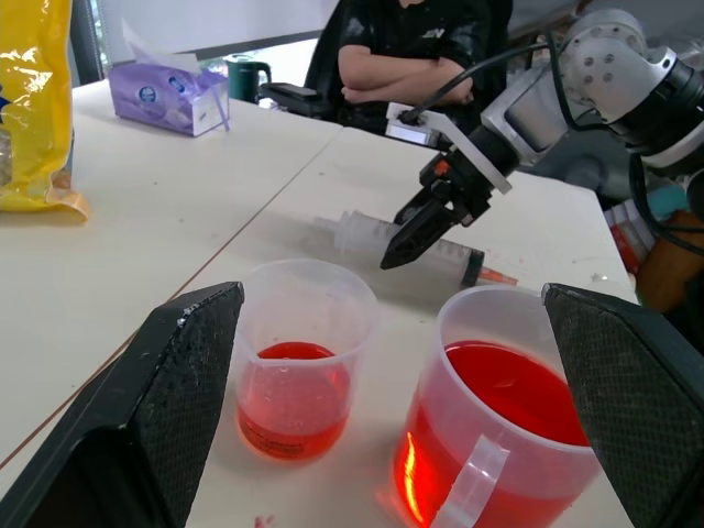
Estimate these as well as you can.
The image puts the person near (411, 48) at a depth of 110.4 centimeters.
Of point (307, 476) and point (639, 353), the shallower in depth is point (639, 353).
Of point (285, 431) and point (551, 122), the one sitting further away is point (551, 122).
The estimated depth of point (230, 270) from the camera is 36.5 centimeters.
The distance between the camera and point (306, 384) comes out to 20.3 centimeters.
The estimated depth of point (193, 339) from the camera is 7.4 centimeters.
